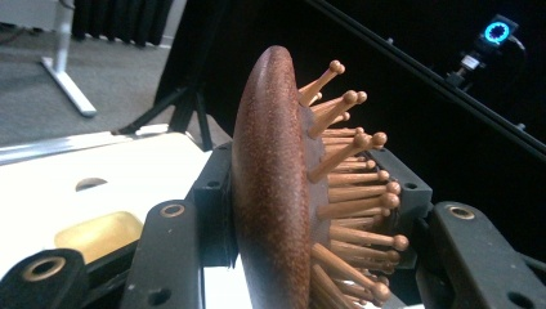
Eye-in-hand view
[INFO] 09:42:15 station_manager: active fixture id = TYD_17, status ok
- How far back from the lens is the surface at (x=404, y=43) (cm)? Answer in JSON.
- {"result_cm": 100.2}
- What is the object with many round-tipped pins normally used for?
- It is normally used for brushing and detangling hair.
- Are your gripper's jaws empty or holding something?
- They are holding a brown wooden brush.
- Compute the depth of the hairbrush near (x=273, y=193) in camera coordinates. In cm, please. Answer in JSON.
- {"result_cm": 6.3}
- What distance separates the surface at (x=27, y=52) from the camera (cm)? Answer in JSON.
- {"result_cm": 155.2}
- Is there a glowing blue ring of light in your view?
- Yes, at the upper right.
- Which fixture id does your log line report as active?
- TYD_17
